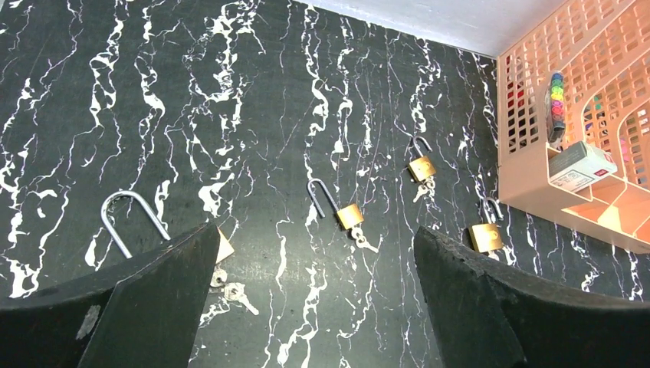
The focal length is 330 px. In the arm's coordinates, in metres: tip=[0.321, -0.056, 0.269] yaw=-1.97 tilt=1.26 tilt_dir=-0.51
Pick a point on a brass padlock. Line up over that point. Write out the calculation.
Brass padlock: at (421, 168)
Spot straight below the gripper: (241, 278)
Offset right in the image ≈ 0.245 m
Offset up in the image ≈ 0.165 m
Image right, in the arm's axes = (cos(yaw), sin(yaw)) = (cos(-1.97), sin(-1.97)) = (-0.389, -0.921)
Image up, in the arm's axes = (-sin(yaw), cos(yaw)) = (0.921, -0.389)
Move = offset right · image right + offset up · image up = 0.245 · (-0.389, -0.921) + 0.165 · (0.921, -0.389) = (0.057, -0.290) m
New position = tip + move = (0.321, -0.056) + (0.057, -0.290) = (0.378, -0.346) m
Length of the move = √(0.057² + (-0.290)²) = 0.296 m
Lined up before moving (within 0.02 m)? 0.296 ≥ 0.02, so no
